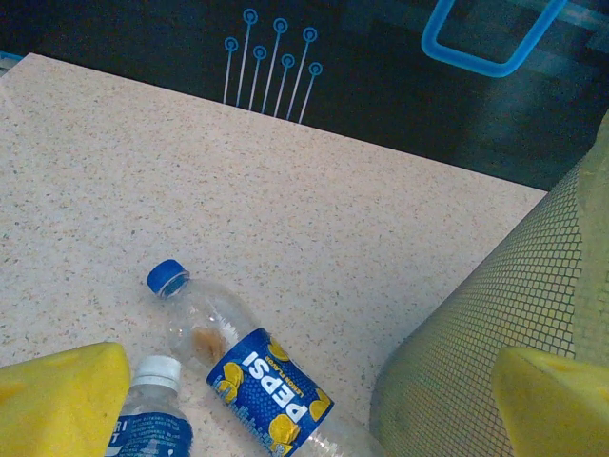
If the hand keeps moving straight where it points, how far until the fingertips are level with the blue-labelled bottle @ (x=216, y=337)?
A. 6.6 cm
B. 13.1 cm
B

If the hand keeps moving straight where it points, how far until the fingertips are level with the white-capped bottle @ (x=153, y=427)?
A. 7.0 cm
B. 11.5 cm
A

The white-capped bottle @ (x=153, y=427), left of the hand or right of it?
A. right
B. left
B

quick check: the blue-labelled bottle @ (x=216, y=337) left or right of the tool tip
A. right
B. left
B

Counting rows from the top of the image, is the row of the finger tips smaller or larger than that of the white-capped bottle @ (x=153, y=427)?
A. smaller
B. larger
A

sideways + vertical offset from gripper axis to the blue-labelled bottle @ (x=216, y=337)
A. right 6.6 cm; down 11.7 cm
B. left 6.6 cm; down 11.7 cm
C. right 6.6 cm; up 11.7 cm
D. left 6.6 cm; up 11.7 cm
B

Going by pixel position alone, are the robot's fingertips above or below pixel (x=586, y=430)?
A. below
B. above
B

